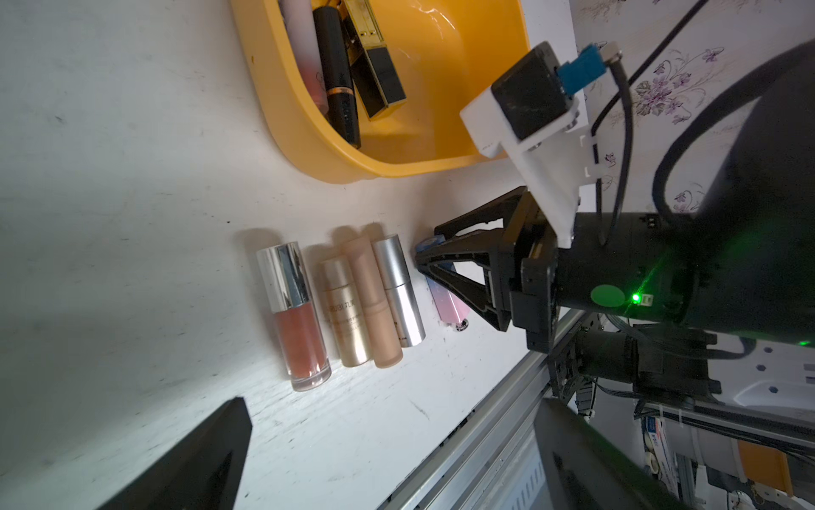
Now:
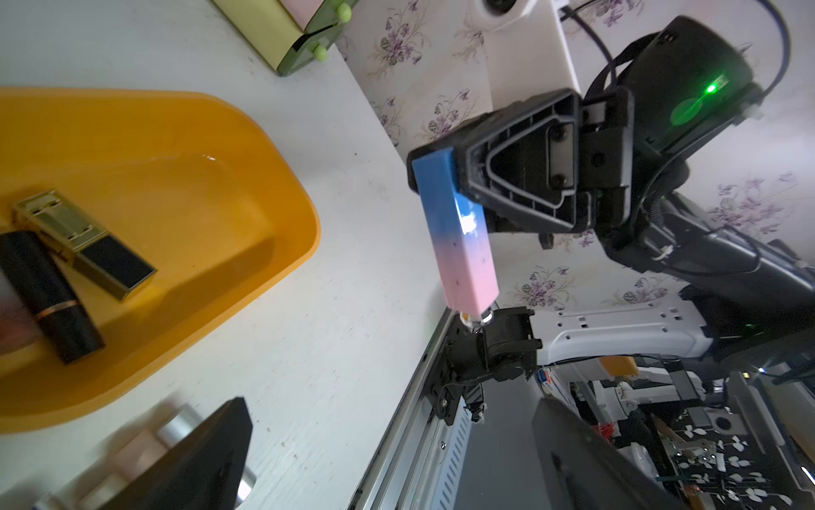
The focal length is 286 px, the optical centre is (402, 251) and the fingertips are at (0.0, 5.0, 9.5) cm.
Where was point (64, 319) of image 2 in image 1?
[344, 104]
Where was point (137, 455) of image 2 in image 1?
[358, 254]
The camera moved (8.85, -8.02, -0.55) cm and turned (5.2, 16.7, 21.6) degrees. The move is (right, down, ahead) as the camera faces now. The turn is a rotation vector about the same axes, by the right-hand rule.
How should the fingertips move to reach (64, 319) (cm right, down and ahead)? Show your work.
Same point in image 1: (344, 104)
Lens distortion: small, but non-square pixels can throw off triangulation
Depth by eye ≈ 16.9 cm
Right of the camera ≈ -20.0 cm
Down from the camera ≈ 3.8 cm
From the fingertips = (right, down, depth) − fingertips = (-20.0, 3.8, 16.9) − (0.0, 5.0, 9.5) = (-20.0, -1.2, 7.4) cm
If I closed now, would that point be between the fingertips? no
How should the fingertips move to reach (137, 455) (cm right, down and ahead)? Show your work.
Same point in image 1: (358, 254)
Lens distortion: small, but non-square pixels can throw off triangulation
Depth by eye ≈ 17.5 cm
Right of the camera ≈ -16.2 cm
Down from the camera ≈ 11.7 cm
From the fingertips = (right, down, depth) − fingertips = (-16.2, 11.7, 17.5) − (0.0, 5.0, 9.5) = (-16.2, 6.7, 8.0) cm
If I closed now, would that point be between the fingertips? no
